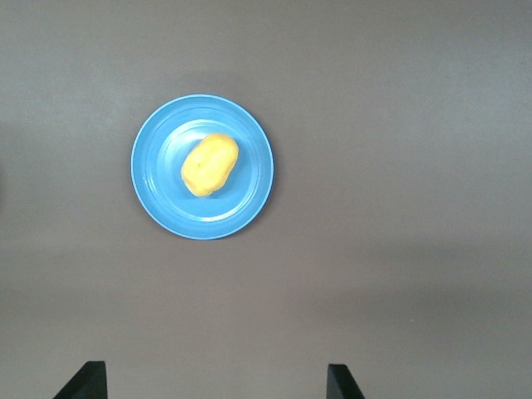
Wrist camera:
Q: Along the approach axis, how far is the light-blue plate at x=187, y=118 ahead of the jaws in mm? A rough figure will do. Don't use digits.
A: three hundred eighty-four millimetres
Q: Say the move that gets the fingers lined up with the light-blue plate. (in mm) A rough figure will do. Don't use digits.
A: sixty-six millimetres to the left, one hundred seventy-eight millimetres up
